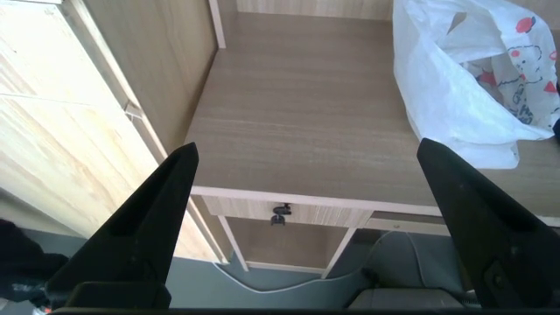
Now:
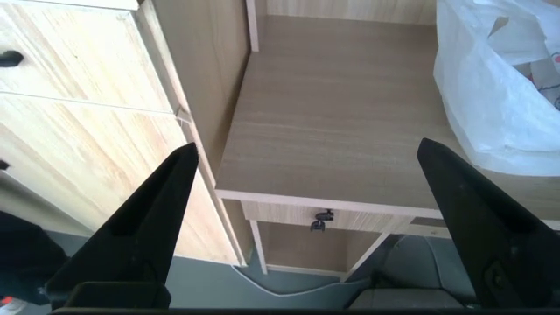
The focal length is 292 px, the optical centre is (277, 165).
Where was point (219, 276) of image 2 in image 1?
[201, 274]
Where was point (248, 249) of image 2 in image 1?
[229, 247]
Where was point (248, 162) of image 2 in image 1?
[205, 157]
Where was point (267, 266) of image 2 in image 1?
[247, 263]
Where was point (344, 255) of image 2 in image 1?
[323, 252]
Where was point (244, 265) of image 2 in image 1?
[225, 262]
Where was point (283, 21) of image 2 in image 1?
[254, 18]
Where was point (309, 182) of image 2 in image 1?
[264, 176]
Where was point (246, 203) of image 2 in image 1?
[208, 198]
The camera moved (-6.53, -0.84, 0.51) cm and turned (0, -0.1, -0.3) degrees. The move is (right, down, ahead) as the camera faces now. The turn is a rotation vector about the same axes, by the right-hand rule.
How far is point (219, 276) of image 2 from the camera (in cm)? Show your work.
Match in image 1: (201, 274)
Lens distortion: small
Corrected for the turn = (201, 274) rotated by (0, 0.1, 0.3) degrees = (201, 274)
Disparity in x = 201 − 219 = -18 px
Pixels from centre = 201 − 277 = -76 px
Depth = (focal length × move right − pixels from centre × move ahead) ÷ disparity = (292 × (-6.53) − (-76) × 0.51) ÷ (-18) = (-1906.76 − (-38.76)) ÷ (-18) = -1868 ÷ (-18) = 103.8 cm
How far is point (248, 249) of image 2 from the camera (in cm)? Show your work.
Match in image 1: (229, 247)
Lens distortion: small
Corrected for the turn = (229, 247) rotated by (0, 0.1, 0.3) degrees = (229, 247)
Disparity in x = 229 − 248 = -19 px
Pixels from centre = 229 − 277 = -48 px
Depth = (focal length × move right − pixels from centre × move ahead) ÷ disparity = (292 × (-6.53) − (-48) × 0.51) ÷ (-19) = (-1906.76 − (-24.48)) ÷ (-19) = -1882.28 ÷ (-19) = 99.1 cm
